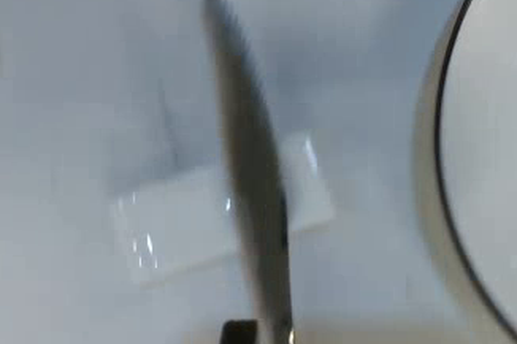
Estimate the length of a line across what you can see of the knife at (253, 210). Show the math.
True span ≈ 1.7 cm
Opposite edges: (235, 213), (285, 205)
Span in the image = sqrt((285 - 235)^2 + (213 - 205)^2) = 51 px
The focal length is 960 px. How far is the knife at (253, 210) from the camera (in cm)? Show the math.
Distance = focal length * true span / span in the image = 960 * 1.7 / 51 = 32.0 cm
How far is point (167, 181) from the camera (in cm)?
31.5
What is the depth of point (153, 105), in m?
0.327
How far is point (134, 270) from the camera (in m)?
0.315
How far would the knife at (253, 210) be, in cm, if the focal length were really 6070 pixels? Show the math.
Distance = focal length * true span / span in the image = 6070 * 1.7 / 51 = 202.3 cm
